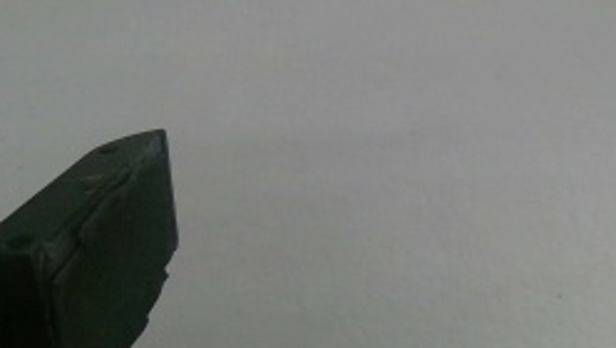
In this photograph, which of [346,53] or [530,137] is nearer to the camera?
[530,137]

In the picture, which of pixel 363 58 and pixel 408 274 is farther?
pixel 363 58

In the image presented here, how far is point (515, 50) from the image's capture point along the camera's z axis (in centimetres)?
22.1

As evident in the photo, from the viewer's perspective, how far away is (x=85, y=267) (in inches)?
2.71

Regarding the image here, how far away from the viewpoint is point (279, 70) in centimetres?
21.3

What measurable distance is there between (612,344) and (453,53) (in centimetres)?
12.5

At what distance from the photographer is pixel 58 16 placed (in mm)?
224

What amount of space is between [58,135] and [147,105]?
31mm

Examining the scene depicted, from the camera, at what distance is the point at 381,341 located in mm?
152

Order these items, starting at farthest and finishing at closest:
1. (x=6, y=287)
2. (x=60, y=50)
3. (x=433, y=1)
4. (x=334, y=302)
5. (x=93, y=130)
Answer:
(x=433, y=1) > (x=60, y=50) > (x=93, y=130) > (x=334, y=302) > (x=6, y=287)

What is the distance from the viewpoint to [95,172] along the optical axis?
0.080m

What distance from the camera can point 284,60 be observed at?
0.710 ft

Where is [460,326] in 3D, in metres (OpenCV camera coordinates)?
(0.045, 0.044, 0.156)

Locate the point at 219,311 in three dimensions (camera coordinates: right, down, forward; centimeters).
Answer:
(-2.4, 3.8, 15.6)

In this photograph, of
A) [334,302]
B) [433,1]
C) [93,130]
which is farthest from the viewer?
[433,1]

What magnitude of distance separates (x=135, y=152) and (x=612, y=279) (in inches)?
5.99

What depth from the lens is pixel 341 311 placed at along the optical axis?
0.515ft

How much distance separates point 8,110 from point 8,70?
0.80 inches

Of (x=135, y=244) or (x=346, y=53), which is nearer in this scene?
(x=135, y=244)

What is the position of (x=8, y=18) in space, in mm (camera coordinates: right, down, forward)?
(-119, -62, 221)

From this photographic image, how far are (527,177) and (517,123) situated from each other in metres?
0.026

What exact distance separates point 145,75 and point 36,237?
0.152 meters

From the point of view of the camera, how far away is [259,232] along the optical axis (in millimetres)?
171
